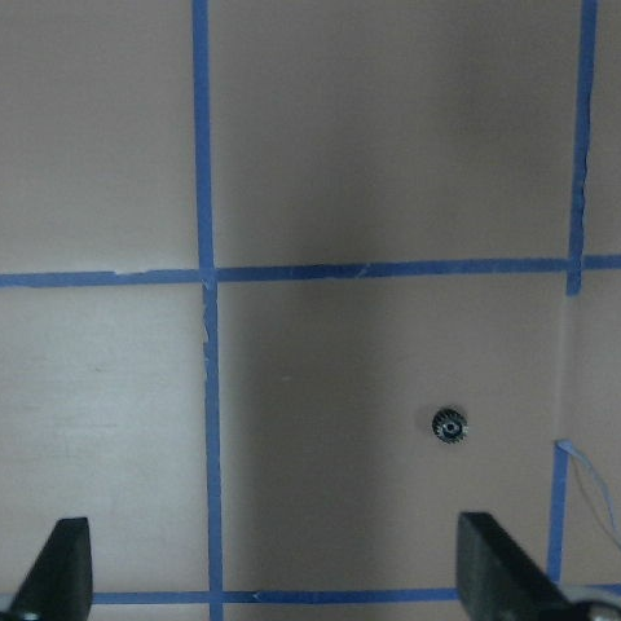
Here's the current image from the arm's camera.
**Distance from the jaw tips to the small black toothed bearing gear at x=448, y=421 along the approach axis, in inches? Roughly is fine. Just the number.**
10

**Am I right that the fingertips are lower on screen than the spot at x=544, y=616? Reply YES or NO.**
NO

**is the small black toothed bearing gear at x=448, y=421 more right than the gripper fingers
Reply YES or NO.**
YES

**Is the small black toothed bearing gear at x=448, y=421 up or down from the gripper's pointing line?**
down

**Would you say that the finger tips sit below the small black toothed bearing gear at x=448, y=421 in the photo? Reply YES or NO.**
YES

